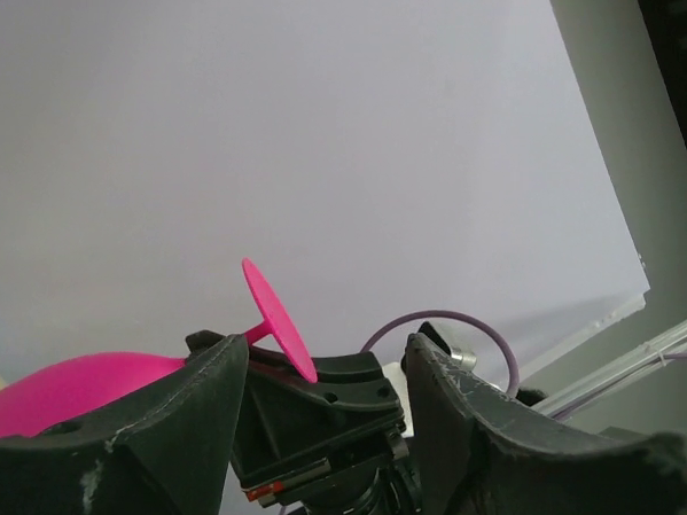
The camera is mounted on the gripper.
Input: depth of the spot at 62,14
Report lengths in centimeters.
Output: 55.5 cm.
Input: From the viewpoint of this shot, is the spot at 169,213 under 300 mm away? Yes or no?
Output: No.
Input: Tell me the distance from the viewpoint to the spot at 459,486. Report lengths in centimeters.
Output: 7.8 cm.
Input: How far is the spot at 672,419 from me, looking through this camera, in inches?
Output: 80.7 in.
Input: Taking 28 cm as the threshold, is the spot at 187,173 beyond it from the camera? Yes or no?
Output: Yes.
